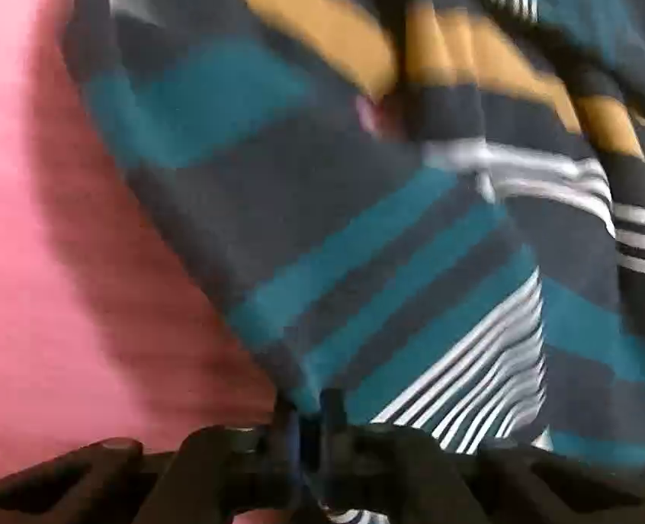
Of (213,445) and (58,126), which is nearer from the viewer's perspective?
(213,445)

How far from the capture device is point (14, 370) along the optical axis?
177 millimetres

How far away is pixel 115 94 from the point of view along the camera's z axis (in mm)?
156

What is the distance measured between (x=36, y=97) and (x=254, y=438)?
16.0 cm

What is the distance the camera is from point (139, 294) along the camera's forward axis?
20.1 cm

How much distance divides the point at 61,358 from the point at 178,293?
0.163 ft

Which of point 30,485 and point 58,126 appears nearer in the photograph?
point 30,485

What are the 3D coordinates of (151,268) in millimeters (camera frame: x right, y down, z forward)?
(-63, 2, 203)

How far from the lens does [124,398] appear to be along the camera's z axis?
0.19 metres

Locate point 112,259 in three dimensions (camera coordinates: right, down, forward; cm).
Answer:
(-7.6, -0.1, 19.8)

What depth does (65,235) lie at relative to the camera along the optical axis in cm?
19.1

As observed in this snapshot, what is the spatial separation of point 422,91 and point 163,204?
117 millimetres

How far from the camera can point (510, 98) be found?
233 mm

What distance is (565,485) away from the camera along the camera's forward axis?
81 mm

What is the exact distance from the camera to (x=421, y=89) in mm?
219

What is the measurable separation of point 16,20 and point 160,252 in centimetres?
11.3

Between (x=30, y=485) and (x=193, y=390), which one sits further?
(x=193, y=390)
